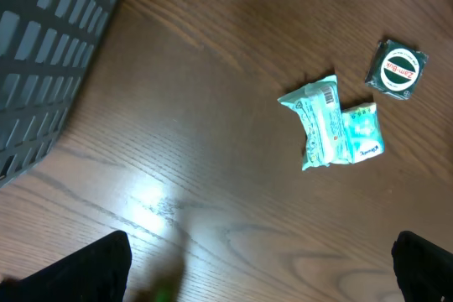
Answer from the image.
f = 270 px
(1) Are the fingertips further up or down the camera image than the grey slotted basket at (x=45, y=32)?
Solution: In the camera image, the fingertips appear further down.
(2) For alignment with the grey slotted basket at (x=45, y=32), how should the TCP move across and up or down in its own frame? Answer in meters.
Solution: Move 0.158 meters to the left and 0.064 meters up.
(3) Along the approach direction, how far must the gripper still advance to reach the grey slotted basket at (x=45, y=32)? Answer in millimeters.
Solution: Estimated 147 millimeters.
